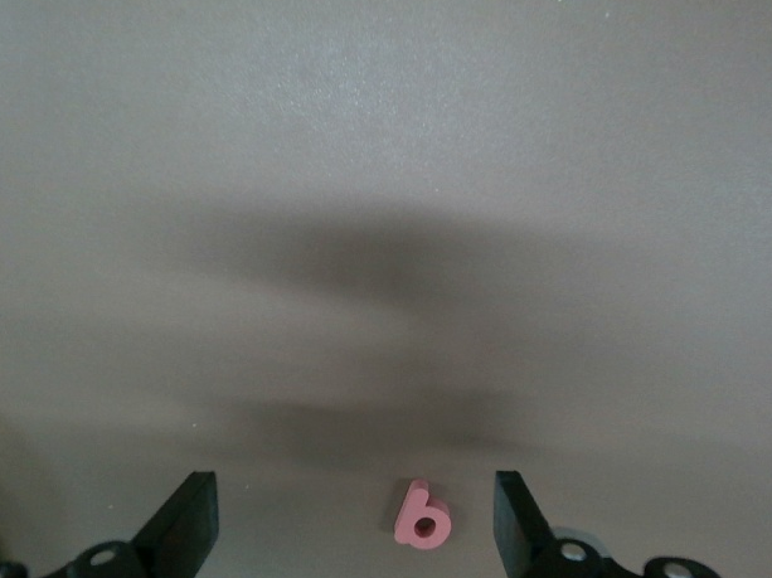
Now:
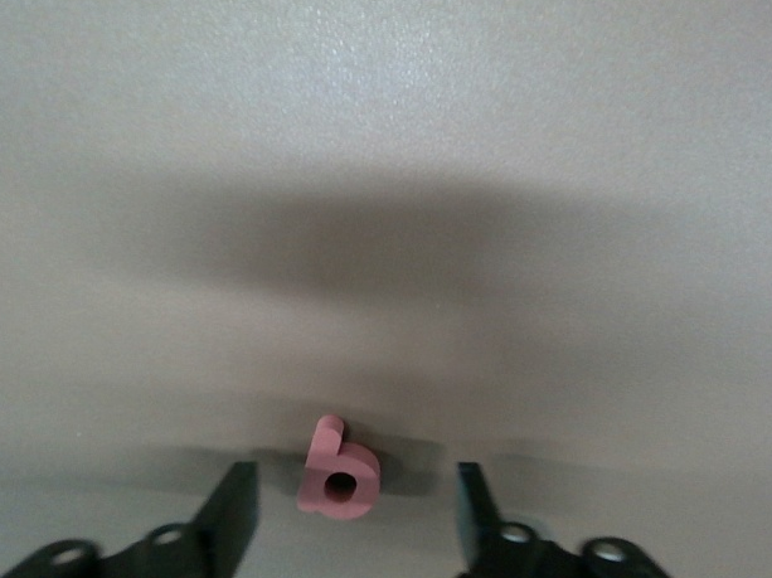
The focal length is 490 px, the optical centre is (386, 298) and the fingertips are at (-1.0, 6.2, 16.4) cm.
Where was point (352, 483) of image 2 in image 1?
[433, 524]
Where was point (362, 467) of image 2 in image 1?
[440, 514]
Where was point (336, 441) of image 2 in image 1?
[425, 497]
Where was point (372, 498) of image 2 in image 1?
[446, 533]
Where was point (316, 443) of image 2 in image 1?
[409, 498]
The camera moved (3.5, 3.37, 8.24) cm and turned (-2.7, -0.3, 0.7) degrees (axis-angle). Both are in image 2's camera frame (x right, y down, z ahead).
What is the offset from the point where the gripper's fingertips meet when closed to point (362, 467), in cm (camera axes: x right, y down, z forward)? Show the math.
Match in image 1: (440, 514)
Lens distortion: small
Corrected for the turn = (440, 514) rotated by (2.7, 0.3, -0.7) degrees = (444, 486)
Parallax in x = 444 - 362 = 82 px
Pixels from centre = 444 - 386 = 58 px
Depth = (focal length · move right - pixels from centre · move ahead) / parallax = (490 · 3.5 - 58 · 8.24) / 82 = (1715 - 477.92) / 82 = 1237.08 / 82 = 15.1 cm
Right of the camera = (x - centre x) · depth / focal length = (362 - 386) · 15.1 / 490 = -0.7 cm
Down from the camera = (y - centre y) · depth / focal length = (467 - 298) · 15.1 / 490 = 5.2 cm
From the fingertips = (right, down, depth) - fingertips = (-0.7, 5.2, 15.1) - (-1.0, 6.2, 16.4) = (0.3, -1.0, -1.3) cm
Between the fingers? maybe
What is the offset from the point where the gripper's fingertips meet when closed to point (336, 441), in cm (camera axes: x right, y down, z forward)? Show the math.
Match in image 1: (425, 497)
Lens distortion: small
Corrected for the turn = (425, 497) rotated by (2.7, 0.3, -0.7) degrees = (429, 470)
Parallax in x = 429 - 336 = 93 px
Pixels from centre = 429 - 386 = 43 px
Depth = (focal length · move right - pixels from centre · move ahead) / parallax = (490 · 3.5 - 43 · 8.24) / 93 = (1715 - 354.32) / 93 = 1360.68 / 93 = 14.6 cm
Right of the camera = (x - centre x) · depth / focal length = (336 - 386) · 14.6 / 490 = -1.5 cm
Down from the camera = (y - centre y) · depth / focal length = (441 - 298) · 14.6 / 490 = 4.3 cm
From the fingertips = (right, down, depth) - fingertips = (-1.5, 4.3, 14.6) - (-1.0, 6.2, 16.4) = (-0.5, -1.9, -1.8) cm
Between the fingers? no
